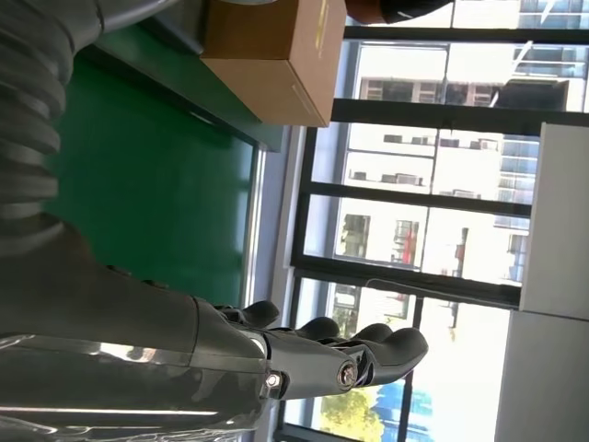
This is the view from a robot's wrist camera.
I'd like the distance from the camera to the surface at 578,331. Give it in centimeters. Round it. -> 222cm
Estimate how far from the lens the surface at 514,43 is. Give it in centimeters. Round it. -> 262cm
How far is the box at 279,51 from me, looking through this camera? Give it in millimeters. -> 524mm
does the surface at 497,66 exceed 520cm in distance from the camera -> No
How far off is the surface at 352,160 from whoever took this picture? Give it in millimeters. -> 3008mm
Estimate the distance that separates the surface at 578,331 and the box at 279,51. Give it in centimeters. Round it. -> 249cm
